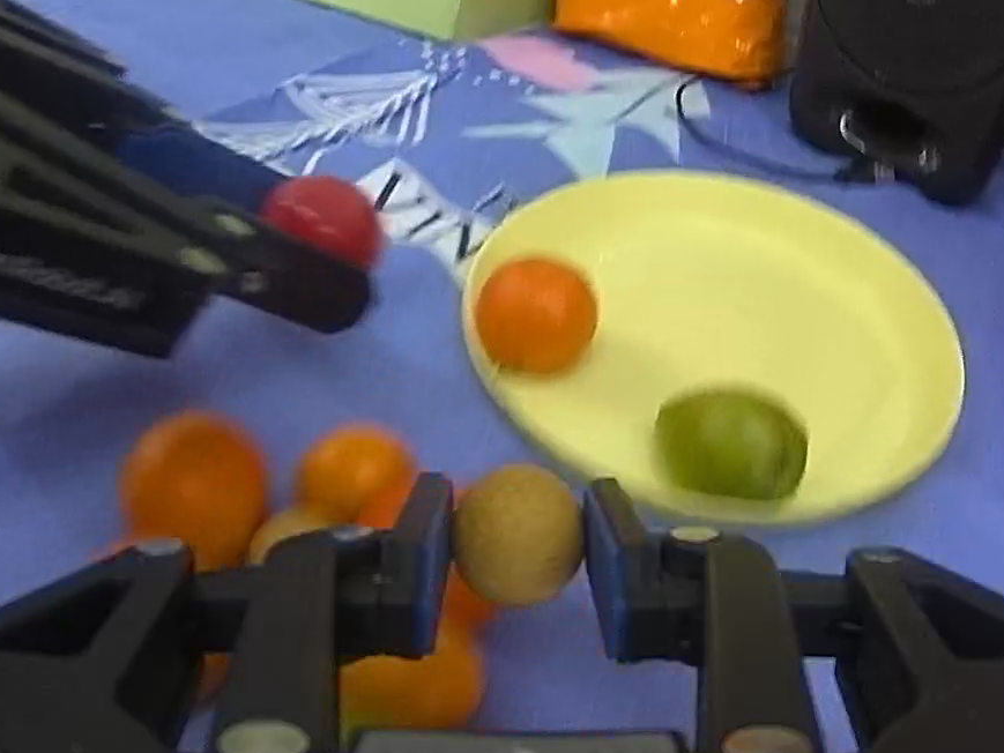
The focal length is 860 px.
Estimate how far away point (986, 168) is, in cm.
38.8
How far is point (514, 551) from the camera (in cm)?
12.7
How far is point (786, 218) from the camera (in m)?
0.358
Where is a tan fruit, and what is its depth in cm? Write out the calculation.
Pixel: (517, 532)
Edges: (517, 464), (517, 608)
Size in pixels = 608 - 464 = 144 px
Real size: about 2.3 cm
Depth = focal length * real size / size in pixels = 860 * 2.3 / 144 = 13.7 cm
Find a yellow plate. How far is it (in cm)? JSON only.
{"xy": [748, 288], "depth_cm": 33.5}
